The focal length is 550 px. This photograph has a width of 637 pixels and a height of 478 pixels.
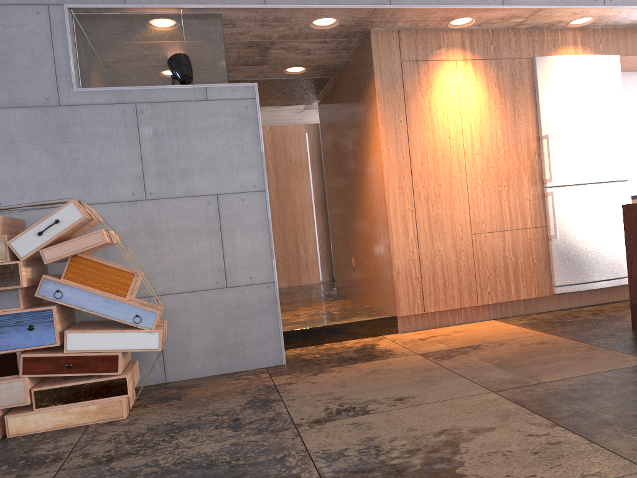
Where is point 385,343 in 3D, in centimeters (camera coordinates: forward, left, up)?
(463, -37, -77)

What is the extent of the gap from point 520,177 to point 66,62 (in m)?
3.92

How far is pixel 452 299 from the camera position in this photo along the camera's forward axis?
5071mm

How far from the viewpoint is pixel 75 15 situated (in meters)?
3.94

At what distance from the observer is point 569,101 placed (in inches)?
208

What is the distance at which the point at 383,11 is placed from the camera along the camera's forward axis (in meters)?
4.48

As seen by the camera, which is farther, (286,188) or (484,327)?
(286,188)

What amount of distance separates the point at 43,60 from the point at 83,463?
2.75 meters

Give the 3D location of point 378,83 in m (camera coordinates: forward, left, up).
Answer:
(4.88, -0.32, 1.49)

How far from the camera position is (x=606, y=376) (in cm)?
312

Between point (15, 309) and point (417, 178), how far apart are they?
3.29 metres

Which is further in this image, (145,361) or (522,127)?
(522,127)

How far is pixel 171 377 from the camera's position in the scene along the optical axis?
401 cm

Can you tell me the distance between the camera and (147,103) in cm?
396

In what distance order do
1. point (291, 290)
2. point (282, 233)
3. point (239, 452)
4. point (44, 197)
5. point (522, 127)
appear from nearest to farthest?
1. point (239, 452)
2. point (44, 197)
3. point (522, 127)
4. point (291, 290)
5. point (282, 233)

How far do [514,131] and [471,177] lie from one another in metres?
0.62

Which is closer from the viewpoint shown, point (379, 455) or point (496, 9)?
point (379, 455)

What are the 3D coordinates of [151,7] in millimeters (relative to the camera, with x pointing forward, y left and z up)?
(3969, 1374, 1752)

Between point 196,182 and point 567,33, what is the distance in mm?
3849

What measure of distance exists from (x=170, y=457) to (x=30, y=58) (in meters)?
2.92

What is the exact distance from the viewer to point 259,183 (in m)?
4.16

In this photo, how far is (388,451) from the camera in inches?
93.1

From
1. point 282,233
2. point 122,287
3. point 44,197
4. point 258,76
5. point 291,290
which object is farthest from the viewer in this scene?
point 282,233
